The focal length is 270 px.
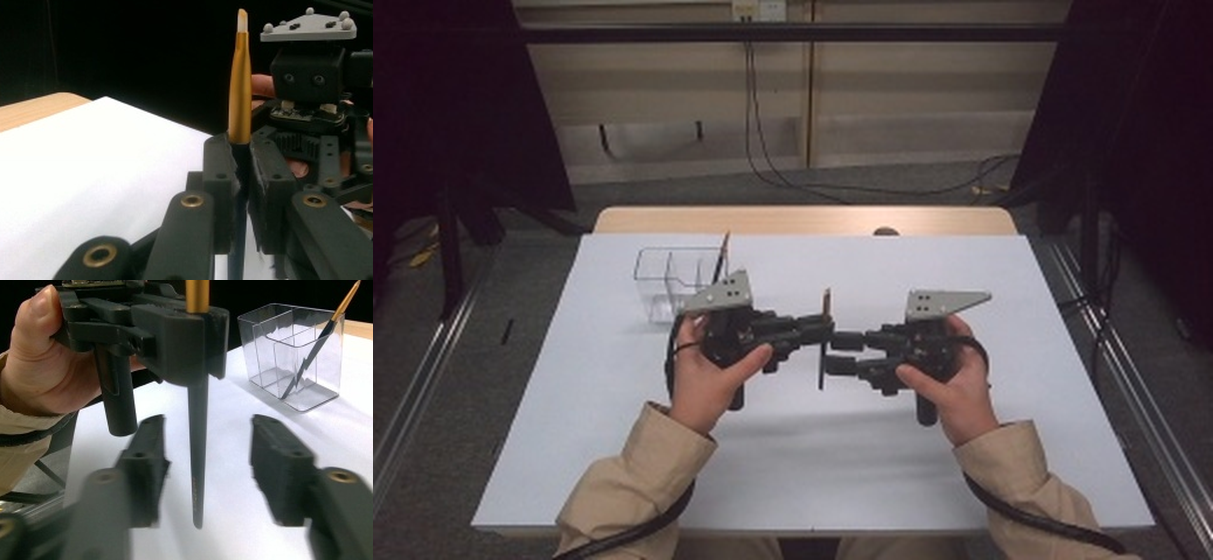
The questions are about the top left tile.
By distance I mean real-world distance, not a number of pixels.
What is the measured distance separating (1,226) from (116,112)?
30.4 centimetres

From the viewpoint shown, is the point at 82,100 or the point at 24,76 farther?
the point at 24,76

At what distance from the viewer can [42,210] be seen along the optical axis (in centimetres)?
28.9

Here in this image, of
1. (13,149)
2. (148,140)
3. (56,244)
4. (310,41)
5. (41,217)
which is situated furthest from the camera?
(148,140)

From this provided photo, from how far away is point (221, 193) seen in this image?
0.073 m

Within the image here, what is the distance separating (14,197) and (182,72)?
978 millimetres

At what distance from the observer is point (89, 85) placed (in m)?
1.423

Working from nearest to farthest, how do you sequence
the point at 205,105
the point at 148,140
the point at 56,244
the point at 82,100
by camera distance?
the point at 56,244 < the point at 148,140 < the point at 82,100 < the point at 205,105

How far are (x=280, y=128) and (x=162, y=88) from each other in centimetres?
110.3

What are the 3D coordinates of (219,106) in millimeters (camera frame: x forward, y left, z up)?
(1184, -145, 143)

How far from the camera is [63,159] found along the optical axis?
37.1cm

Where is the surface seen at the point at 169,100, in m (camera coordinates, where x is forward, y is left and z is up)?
(1.272, 0.078, 0.180)

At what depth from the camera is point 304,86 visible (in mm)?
187

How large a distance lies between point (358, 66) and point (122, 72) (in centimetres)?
123.8

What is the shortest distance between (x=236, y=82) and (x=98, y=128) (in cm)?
39.6

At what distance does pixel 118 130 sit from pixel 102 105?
10.1cm

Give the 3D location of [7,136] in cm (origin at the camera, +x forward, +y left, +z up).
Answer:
(38.9, 24.1, 0.5)

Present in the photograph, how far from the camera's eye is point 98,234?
0.901ft

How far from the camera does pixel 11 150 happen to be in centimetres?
36.3

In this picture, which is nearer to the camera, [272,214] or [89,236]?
[272,214]

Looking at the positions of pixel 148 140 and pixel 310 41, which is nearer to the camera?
pixel 310 41

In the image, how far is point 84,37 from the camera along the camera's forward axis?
1337 millimetres

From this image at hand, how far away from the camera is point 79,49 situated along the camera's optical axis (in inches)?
54.07
